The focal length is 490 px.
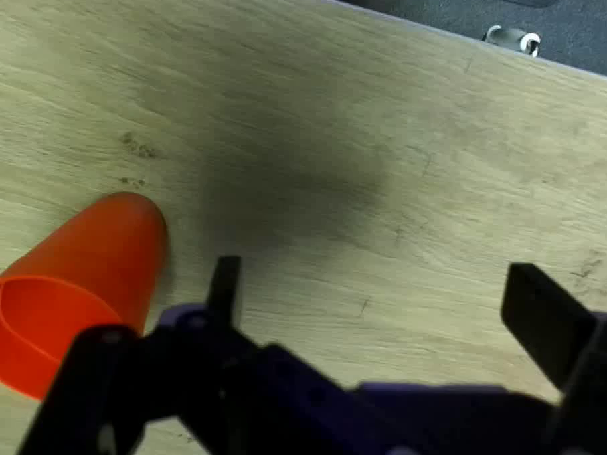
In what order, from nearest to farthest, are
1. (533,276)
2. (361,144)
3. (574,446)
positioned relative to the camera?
(574,446) < (533,276) < (361,144)

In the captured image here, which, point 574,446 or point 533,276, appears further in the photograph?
point 533,276

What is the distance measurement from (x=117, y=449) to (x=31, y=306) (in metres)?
0.209

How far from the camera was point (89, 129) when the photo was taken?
1.065 feet

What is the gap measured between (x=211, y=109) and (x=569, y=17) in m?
1.161

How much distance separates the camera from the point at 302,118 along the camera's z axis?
324 millimetres

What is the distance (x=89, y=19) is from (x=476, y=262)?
31.3 cm

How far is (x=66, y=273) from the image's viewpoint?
228 mm

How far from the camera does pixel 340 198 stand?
35.1 centimetres

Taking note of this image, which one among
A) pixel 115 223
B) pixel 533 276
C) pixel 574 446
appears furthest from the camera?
pixel 115 223

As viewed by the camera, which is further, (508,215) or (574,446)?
(508,215)

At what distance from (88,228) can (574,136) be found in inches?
12.29

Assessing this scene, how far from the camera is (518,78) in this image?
317 mm

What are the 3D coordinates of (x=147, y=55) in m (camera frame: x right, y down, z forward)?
(-0.098, -0.108, 0.305)

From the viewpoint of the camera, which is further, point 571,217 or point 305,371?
point 571,217

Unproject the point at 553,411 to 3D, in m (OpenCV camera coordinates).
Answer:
(0.041, 0.030, 0.083)

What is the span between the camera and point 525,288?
0.492 ft

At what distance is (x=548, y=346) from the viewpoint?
138 millimetres

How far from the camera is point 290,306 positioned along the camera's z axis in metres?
0.391

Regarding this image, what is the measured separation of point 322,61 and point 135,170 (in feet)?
0.483

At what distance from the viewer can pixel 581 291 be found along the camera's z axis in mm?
387

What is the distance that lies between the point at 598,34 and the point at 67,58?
1269 millimetres

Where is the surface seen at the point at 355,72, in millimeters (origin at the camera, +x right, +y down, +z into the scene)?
(32, -98, 313)
